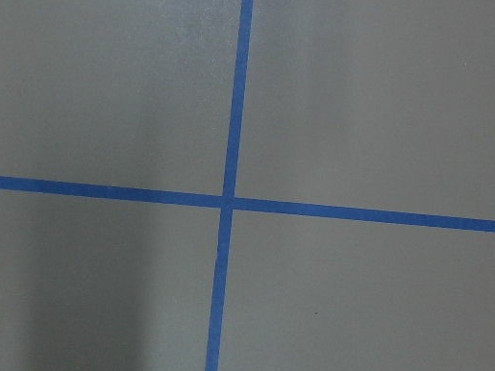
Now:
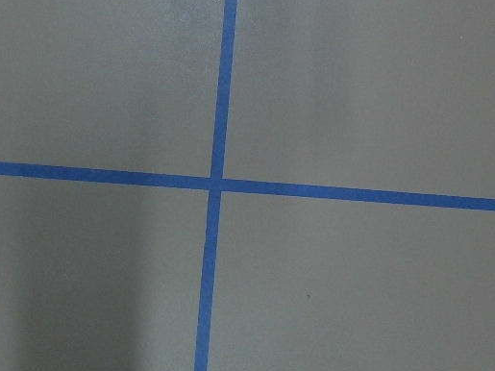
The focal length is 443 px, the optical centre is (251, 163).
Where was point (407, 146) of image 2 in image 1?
[412, 168]
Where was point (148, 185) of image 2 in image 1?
[162, 203]
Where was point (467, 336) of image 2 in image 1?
[470, 355]
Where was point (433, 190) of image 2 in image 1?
[438, 211]
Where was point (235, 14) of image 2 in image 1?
[248, 39]
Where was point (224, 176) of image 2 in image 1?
[235, 195]
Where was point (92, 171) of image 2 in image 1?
[108, 188]
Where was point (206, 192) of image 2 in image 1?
[218, 210]
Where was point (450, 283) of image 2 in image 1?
[453, 302]
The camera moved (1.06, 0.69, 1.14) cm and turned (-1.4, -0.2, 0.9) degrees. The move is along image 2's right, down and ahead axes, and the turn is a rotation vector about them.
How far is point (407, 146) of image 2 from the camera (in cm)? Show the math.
In image 1: (412, 168)
Lens distortion: small
With the camera's turn undone = (412, 168) rotated by (1.4, 0.2, -0.9) degrees = (414, 155)
Disparity in y = 155 - 146 = 9 px, too small to triangulate
Depth: about 37.6 cm
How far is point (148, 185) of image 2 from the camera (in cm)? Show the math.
In image 1: (162, 203)
Lens distortion: small
With the camera's turn undone = (162, 203) rotated by (1.4, 0.2, -0.9) degrees = (164, 193)
Disparity in x = 164 - 148 = 16 px
Pixels from centre = 164 - 251 = -87 px
Depth = (focal length * move right - pixels from centre * move ahead) / disparity = (443 * 1.06 - (-87) * 1.14) / 16 = (469.58 - (-99.18)) / 16 = 568.76 / 16 = 35.5 cm
